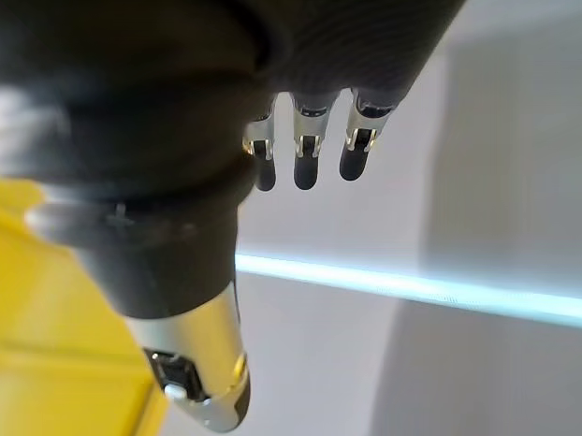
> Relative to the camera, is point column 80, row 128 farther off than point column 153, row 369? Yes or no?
No.
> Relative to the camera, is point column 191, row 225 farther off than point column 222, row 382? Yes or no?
No.
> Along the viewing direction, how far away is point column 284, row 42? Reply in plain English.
The camera is separated from point column 284, row 42 by 5.7 centimetres.
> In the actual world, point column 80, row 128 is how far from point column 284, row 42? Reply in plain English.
Measured in 3D, the distance from point column 80, row 128 to point column 284, row 42 is 4.0 centimetres.
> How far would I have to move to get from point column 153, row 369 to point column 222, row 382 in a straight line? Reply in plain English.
Point column 153, row 369 and point column 222, row 382 are 2.2 centimetres apart.
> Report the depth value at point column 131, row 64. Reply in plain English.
From the lens, point column 131, row 64 is about 4.1 centimetres away.
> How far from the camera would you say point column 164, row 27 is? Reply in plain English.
The camera sees point column 164, row 27 at a depth of 4.0 centimetres.
